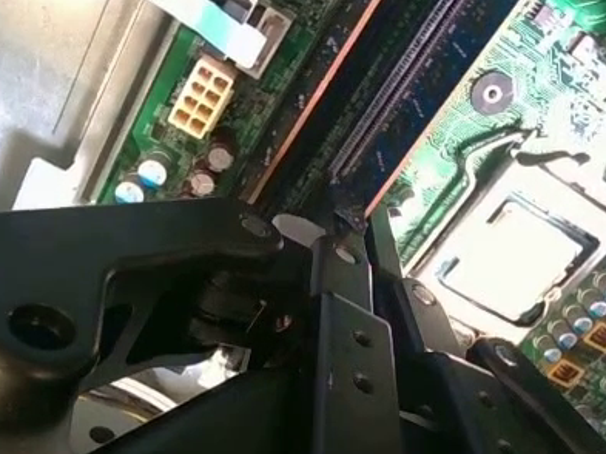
point (338, 406) range from camera: 7.5 cm
depth at point (178, 50): 16.4 cm
3D dist point (429, 340) to point (338, 406): 3.9 cm
point (563, 107) farther than point (429, 340) by: 5.9 cm
depth of point (344, 87): 16.0 cm
